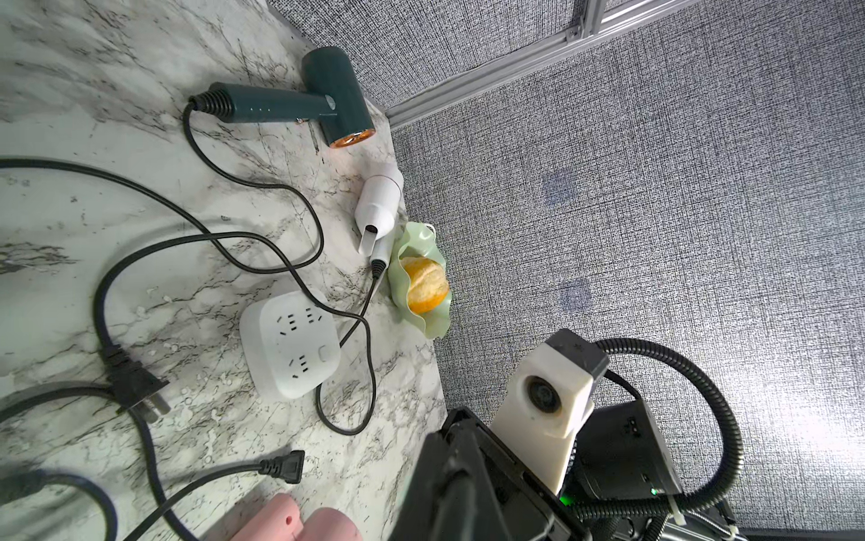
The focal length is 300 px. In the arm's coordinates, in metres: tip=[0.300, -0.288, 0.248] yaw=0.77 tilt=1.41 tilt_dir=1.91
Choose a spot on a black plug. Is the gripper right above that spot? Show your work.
Black plug: pixel (284, 468)
Going straight down, the gripper lands at: (38, 480)
Offset right in the image ≈ 0.150 m
Offset up in the image ≈ 0.019 m
Image right, in the arm's axes = (cos(yaw), sin(yaw)) = (cos(0.77), sin(0.77)) = (0.718, 0.696)
Image up, in the arm's axes = (-sin(yaw), cos(yaw)) = (-0.696, 0.718)
Move = offset right * image right + offset up * image up = 0.150 * (0.718, 0.696) + 0.019 * (-0.696, 0.718) = (0.094, 0.118) m
Goal = tip + move = (0.300, -0.288) + (0.094, 0.118) = (0.394, -0.170) m
Length of the move = sqrt(0.094^2 + 0.118^2) = 0.151 m
Lined up (within 0.02 m)? 0.151 >= 0.02, so no
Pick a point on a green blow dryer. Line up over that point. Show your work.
Green blow dryer: pixel (331, 104)
Going straight down, the gripper lands at: (38, 480)
Offset right in the image ≈ 0.029 m
Offset up in the image ≈ 0.406 m
Image right, in the arm's axes = (cos(yaw), sin(yaw)) = (cos(0.77), sin(0.77)) = (0.718, 0.696)
Image up, in the arm's axes = (-sin(yaw), cos(yaw)) = (-0.696, 0.718)
Move = offset right * image right + offset up * image up = 0.029 * (0.718, 0.696) + 0.406 * (-0.696, 0.718) = (-0.262, 0.312) m
Goal = tip + move = (0.300, -0.288) + (-0.262, 0.312) = (0.038, 0.024) m
Length of the move = sqrt((-0.262)^2 + 0.312^2) = 0.407 m
Already lined up (within 0.02 m)? 0.407 >= 0.02, so no
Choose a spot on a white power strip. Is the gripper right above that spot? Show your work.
White power strip: pixel (289, 341)
Going straight down, the gripper lands at: (38, 480)
Offset right in the image ≈ 0.101 m
Offset up in the image ≈ 0.114 m
Image right, in the arm's axes = (cos(yaw), sin(yaw)) = (cos(0.77), sin(0.77)) = (0.718, 0.696)
Image up, in the arm's axes = (-sin(yaw), cos(yaw)) = (-0.696, 0.718)
Move = offset right * image right + offset up * image up = 0.101 * (0.718, 0.696) + 0.114 * (-0.696, 0.718) = (-0.007, 0.152) m
Goal = tip + move = (0.300, -0.288) + (-0.007, 0.152) = (0.293, -0.136) m
Length of the move = sqrt((-0.007)^2 + 0.152^2) = 0.152 m
Lined up (within 0.02 m)? 0.152 >= 0.02, so no
